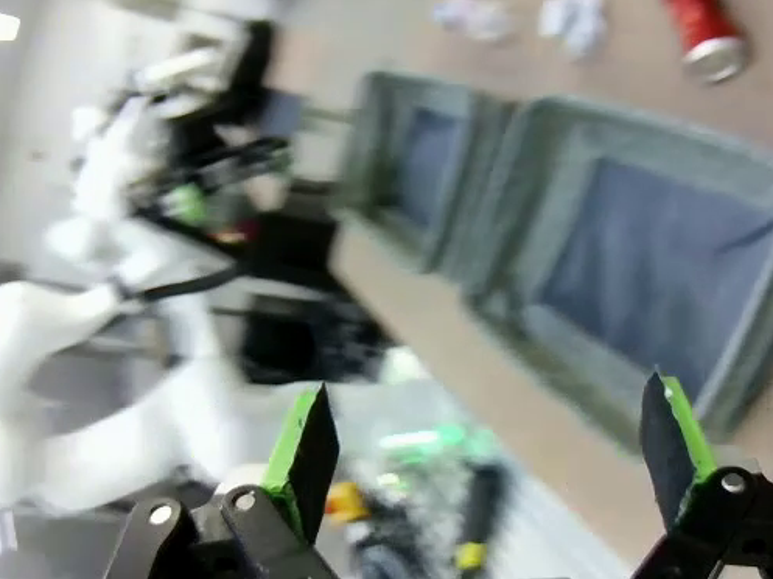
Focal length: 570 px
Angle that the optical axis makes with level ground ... 29 degrees
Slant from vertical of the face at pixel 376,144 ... 12 degrees
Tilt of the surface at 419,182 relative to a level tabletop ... 1 degree
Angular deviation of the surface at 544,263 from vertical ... 71 degrees
